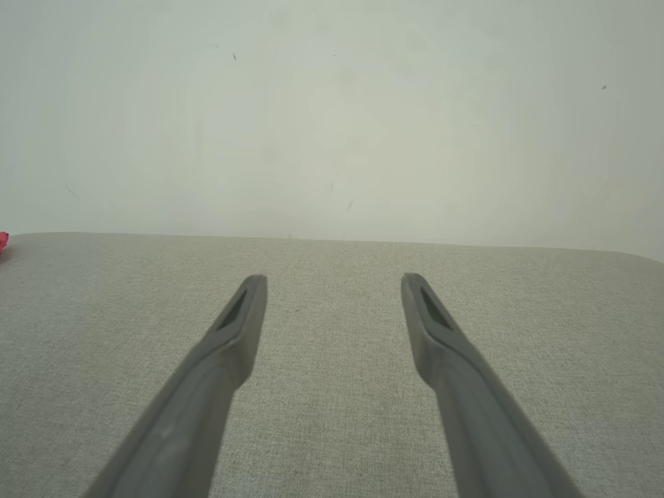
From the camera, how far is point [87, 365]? 25.0 cm or so.
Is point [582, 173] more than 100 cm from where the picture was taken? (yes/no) No
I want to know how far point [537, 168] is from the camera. Estimated at 50.2 cm.
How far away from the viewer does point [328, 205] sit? That's 59.3 cm.
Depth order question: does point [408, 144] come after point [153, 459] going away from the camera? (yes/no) Yes
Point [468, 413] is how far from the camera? Its depth is about 6.4 cm.
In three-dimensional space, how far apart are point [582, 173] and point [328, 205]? Around 39.2 cm.
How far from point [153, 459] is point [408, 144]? Around 53.4 cm, point to point.
